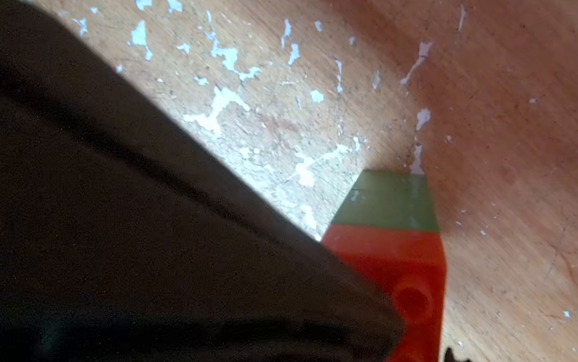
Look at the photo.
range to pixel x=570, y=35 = 133 millimeters
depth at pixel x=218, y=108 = 193 millimeters
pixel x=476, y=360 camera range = 172 millimeters
